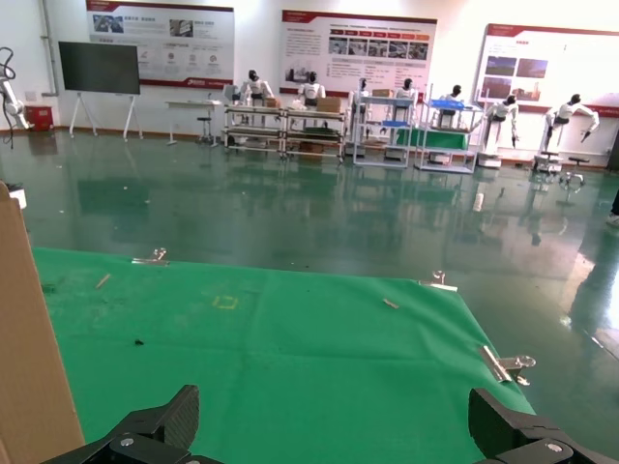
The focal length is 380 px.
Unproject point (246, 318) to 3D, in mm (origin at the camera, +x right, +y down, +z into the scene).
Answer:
(-105, 136, 612)

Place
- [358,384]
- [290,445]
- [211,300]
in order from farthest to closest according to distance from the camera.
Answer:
[211,300] > [358,384] > [290,445]

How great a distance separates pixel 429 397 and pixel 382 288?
0.291 m

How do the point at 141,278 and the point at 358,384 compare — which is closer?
the point at 358,384

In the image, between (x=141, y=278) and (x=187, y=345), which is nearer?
(x=187, y=345)

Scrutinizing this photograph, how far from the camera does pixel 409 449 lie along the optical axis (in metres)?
0.395

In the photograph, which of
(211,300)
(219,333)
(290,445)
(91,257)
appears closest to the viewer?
(290,445)

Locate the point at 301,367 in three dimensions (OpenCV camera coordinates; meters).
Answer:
(-0.014, 0.179, 0.508)

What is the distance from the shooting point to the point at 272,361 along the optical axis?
20.35 inches

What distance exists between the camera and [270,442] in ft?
1.286

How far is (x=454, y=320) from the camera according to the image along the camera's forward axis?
0.645 meters

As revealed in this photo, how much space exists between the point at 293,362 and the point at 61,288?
0.440m

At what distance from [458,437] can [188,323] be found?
0.402m

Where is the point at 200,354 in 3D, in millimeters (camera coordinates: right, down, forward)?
(-152, 164, 518)

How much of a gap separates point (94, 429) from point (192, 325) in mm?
205

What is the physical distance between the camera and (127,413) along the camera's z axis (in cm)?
41.6

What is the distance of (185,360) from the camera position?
0.505m

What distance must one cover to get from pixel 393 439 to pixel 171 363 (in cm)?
29.2

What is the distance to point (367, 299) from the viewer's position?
70.0 centimetres

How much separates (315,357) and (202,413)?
170mm

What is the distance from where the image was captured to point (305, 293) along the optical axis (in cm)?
70.4

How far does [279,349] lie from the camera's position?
0.541 m

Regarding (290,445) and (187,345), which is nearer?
(290,445)
